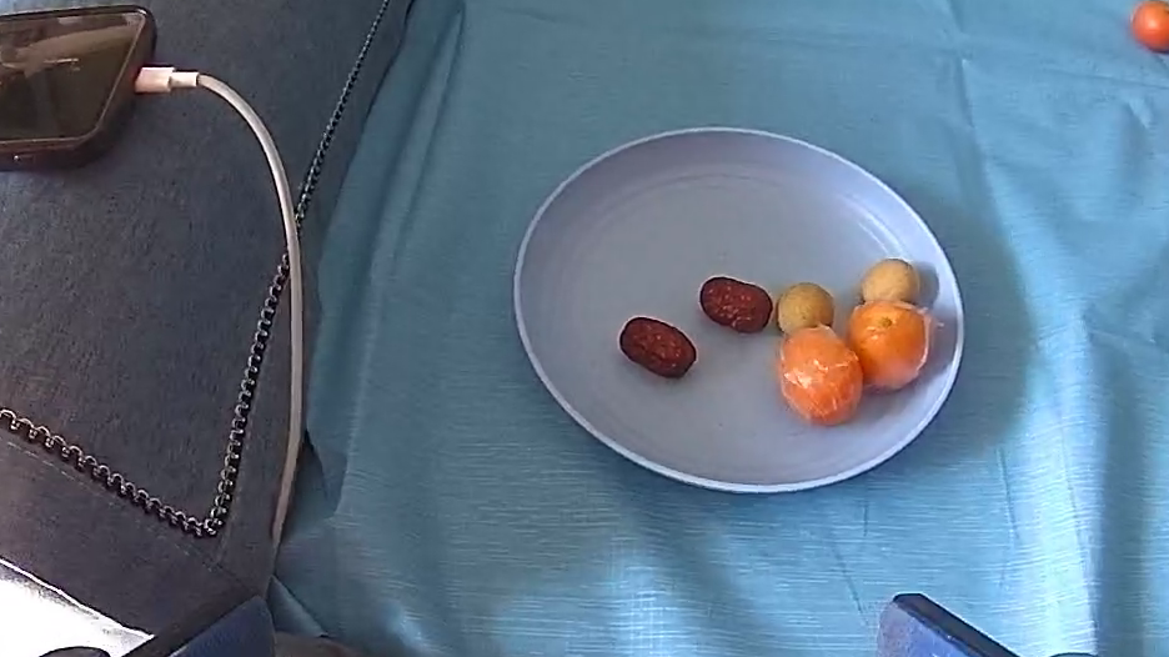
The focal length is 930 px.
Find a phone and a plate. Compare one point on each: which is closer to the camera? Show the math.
Phone: pixel (8, 91), depth ≈ 28.0 cm
Plate: pixel (660, 215), depth ≈ 43.8 cm
Compare the depths: 28.0 < 43.8
Answer: phone
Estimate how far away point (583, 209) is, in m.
0.431
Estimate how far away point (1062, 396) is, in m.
0.383
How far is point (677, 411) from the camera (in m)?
0.386
